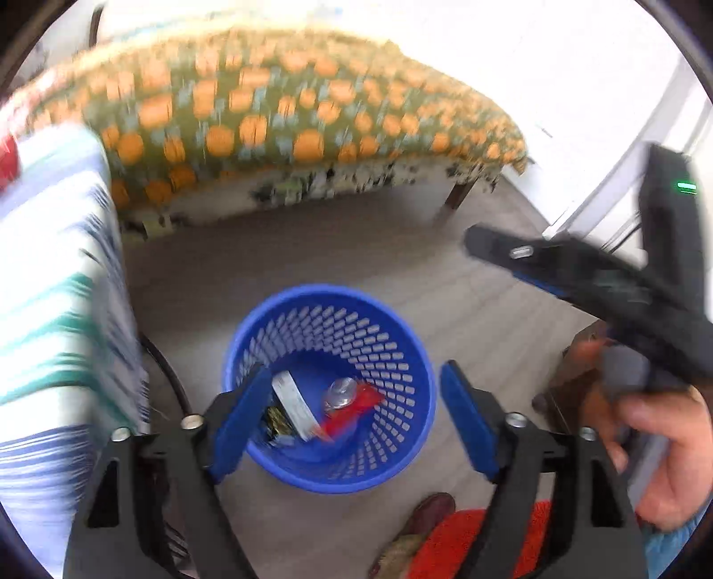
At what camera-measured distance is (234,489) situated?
38.1 cm

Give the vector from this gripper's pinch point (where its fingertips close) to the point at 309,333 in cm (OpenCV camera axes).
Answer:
(-7.4, 2.2, 30.8)

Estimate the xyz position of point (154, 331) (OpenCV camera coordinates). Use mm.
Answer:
(-434, 71, 473)

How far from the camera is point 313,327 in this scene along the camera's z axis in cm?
42.3

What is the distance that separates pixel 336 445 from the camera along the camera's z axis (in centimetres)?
44.0

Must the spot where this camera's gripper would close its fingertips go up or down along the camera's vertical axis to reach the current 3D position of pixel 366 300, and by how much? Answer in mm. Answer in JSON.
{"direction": "up", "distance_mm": 32}

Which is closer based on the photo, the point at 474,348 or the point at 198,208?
the point at 198,208

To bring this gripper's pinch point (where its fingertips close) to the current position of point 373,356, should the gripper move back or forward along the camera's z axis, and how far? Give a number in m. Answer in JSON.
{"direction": "forward", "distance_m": 0.308}

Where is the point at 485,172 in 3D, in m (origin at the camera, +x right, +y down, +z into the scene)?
(0.487, -0.474, 0.870)

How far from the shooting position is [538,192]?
4.161ft

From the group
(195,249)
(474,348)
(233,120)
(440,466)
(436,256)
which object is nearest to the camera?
(233,120)

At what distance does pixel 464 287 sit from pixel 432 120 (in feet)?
1.733

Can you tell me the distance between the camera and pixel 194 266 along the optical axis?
0.582 meters

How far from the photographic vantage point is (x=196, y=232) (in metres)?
0.635

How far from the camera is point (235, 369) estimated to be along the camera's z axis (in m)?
0.281

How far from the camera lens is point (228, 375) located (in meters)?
0.261

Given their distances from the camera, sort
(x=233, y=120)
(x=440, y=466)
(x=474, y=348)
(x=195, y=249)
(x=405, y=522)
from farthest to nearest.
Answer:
(x=474, y=348)
(x=195, y=249)
(x=440, y=466)
(x=405, y=522)
(x=233, y=120)

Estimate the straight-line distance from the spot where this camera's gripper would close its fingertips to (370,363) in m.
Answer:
0.330

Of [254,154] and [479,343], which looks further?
[479,343]

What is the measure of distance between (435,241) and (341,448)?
28.69 inches

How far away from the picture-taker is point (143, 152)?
0.777 ft

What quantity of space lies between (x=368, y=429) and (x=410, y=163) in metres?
0.627

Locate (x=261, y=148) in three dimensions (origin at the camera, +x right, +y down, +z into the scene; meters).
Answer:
(-0.132, -0.210, 0.328)

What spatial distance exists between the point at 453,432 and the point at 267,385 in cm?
60.6

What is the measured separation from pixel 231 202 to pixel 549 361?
3.544 feet

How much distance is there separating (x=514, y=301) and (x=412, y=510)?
778 mm
